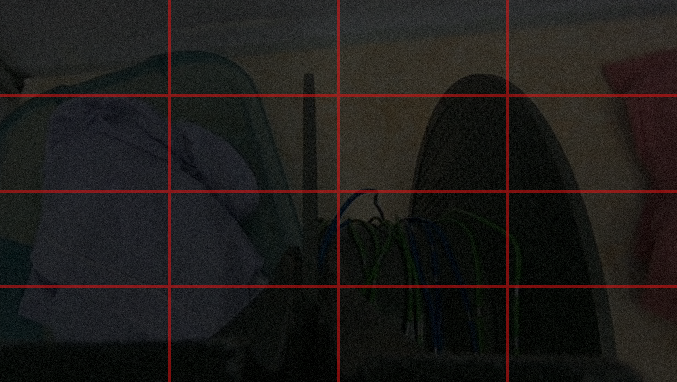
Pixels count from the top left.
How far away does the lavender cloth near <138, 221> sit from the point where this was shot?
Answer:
33.7 cm.
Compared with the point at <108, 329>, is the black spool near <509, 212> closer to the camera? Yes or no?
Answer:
Yes.
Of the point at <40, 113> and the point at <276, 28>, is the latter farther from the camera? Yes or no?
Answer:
Yes.
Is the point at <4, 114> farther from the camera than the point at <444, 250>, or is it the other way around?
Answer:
The point at <4, 114>.
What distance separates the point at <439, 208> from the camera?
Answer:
20.4 cm.
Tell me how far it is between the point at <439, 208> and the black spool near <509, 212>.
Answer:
6.0 cm.
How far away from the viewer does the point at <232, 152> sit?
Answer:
41.1 cm.
